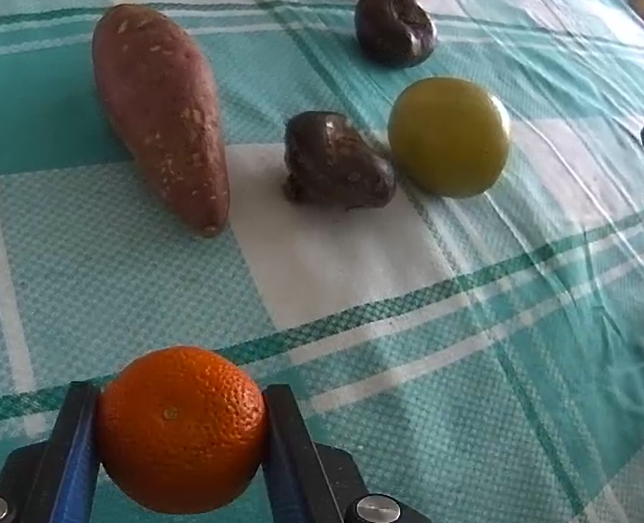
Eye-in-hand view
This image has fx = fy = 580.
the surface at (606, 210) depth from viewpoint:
0.30 m.
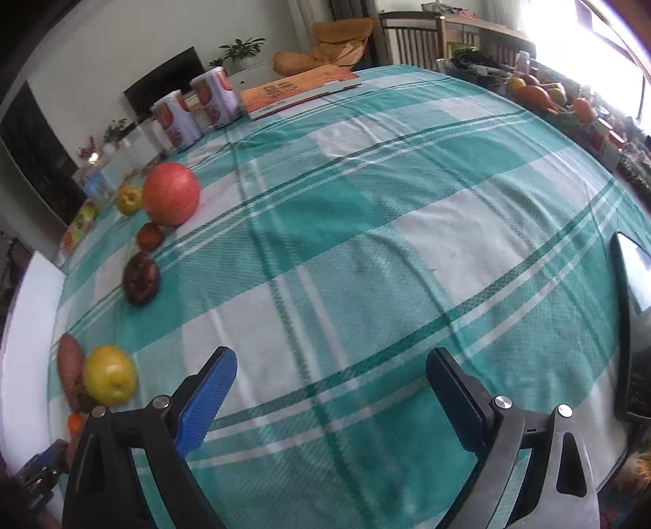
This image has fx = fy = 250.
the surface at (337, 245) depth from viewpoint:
0.17 m.
